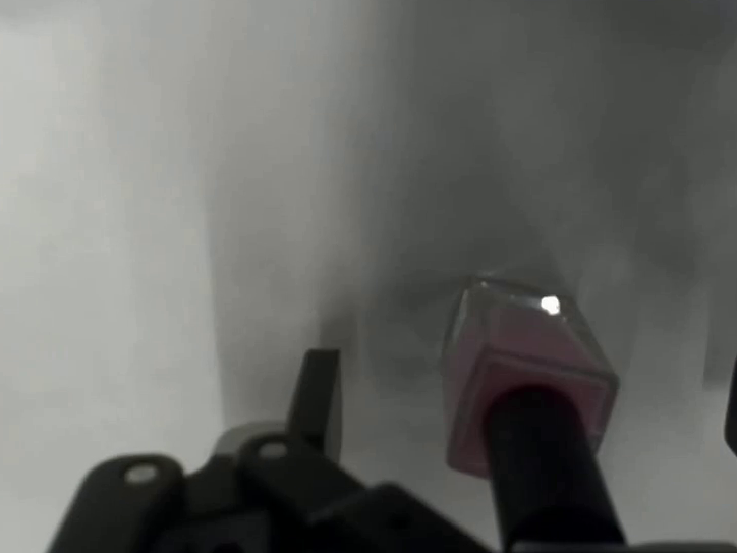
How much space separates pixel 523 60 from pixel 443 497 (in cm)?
10.8

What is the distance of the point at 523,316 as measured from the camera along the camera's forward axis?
0.152 m

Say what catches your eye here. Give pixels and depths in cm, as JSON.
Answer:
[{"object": "black-capped pink nail polish bottle", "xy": [527, 342], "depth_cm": 13.9}]

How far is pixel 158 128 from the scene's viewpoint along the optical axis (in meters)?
0.167

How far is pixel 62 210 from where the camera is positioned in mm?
175

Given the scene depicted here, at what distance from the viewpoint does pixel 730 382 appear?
0.175 m

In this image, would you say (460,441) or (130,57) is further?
(130,57)

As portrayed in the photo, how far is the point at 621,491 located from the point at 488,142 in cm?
9.4

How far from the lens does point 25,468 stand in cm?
19.5

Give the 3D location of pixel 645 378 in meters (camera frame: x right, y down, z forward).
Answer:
(0.066, 0.024, 0.176)

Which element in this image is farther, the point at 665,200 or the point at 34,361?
the point at 34,361

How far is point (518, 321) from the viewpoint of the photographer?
14.8 cm

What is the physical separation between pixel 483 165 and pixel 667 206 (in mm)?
42

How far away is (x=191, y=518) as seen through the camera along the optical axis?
109mm

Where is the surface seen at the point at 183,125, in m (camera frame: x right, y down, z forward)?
(-0.041, -0.033, 0.167)

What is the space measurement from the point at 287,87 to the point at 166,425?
0.291ft

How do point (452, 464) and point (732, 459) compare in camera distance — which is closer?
point (452, 464)

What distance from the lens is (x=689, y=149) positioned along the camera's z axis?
15.9cm
